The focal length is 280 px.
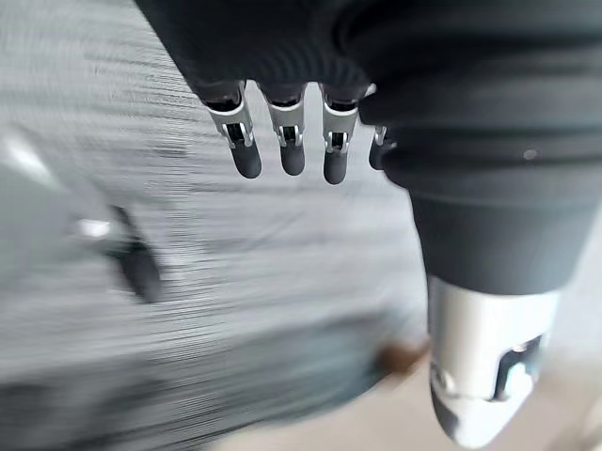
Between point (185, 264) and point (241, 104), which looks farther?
point (185, 264)

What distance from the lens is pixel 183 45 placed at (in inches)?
2.83

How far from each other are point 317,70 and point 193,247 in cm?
58.2

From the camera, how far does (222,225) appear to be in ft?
2.010

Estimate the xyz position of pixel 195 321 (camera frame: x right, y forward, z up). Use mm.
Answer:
(-253, 635, -195)

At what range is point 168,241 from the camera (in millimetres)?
568

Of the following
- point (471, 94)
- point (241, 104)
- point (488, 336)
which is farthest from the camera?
point (241, 104)

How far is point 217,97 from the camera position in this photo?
116 mm

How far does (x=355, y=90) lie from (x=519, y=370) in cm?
10.0

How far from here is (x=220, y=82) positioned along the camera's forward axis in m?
0.086

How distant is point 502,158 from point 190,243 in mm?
609

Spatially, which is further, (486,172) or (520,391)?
(520,391)

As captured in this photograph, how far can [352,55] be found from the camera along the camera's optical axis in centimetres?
6.0

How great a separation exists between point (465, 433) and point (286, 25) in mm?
120

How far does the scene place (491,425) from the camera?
8.3cm

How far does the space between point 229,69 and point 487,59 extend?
6.2 centimetres

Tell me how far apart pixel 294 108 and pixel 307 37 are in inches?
3.23

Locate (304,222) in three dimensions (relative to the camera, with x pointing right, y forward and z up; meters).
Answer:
(-0.012, 0.705, 0.030)

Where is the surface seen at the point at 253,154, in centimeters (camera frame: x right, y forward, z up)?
(-3.4, 17.6, 4.9)

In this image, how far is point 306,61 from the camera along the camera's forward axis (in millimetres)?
69

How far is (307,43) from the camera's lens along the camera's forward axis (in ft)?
0.208

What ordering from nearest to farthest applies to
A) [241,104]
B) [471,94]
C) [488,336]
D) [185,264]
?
[471,94] → [488,336] → [241,104] → [185,264]
